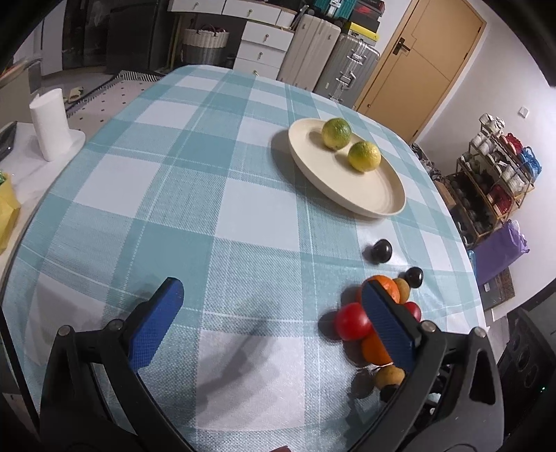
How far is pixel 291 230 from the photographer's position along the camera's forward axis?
0.21 m

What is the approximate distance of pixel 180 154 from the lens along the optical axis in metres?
0.22

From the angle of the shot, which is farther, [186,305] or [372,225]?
[372,225]

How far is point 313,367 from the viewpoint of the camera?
0.437 feet

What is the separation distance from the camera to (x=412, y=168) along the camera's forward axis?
1.446 feet

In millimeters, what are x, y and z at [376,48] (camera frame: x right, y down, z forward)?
(991, -1620, 1374)

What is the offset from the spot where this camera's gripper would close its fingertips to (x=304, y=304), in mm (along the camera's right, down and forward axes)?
(26, 36, 34)

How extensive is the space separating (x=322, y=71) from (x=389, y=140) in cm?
121.3

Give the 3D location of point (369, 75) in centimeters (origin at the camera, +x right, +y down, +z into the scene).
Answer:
(73.8, -107.8, 124.0)

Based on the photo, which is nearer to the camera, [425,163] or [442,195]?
[442,195]

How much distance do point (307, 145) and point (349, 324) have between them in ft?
0.82

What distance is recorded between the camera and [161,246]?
6.07 inches

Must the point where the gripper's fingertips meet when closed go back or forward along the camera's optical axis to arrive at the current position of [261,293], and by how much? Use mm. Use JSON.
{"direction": "forward", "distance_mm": 29}

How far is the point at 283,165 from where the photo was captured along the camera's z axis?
0.862ft

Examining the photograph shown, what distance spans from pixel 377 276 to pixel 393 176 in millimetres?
213

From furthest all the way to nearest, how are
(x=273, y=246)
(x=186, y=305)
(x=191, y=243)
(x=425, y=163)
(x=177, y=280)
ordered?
1. (x=425, y=163)
2. (x=273, y=246)
3. (x=191, y=243)
4. (x=186, y=305)
5. (x=177, y=280)

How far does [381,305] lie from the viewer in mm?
89

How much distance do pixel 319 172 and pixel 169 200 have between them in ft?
0.61

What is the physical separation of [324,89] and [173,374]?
175.8 cm

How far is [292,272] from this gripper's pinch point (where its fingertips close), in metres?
0.05

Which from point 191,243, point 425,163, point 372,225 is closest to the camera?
point 191,243

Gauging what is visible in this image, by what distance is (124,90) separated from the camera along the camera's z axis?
3.464 feet

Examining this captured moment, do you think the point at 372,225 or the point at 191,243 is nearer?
the point at 191,243

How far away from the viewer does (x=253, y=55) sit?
4.061 ft

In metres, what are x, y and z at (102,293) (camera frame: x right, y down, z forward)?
(-0.127, 0.057, 0.114)

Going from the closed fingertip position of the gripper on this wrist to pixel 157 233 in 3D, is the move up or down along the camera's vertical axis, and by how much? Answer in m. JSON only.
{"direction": "up", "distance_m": 0.022}

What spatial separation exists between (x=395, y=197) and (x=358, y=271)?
0.517ft
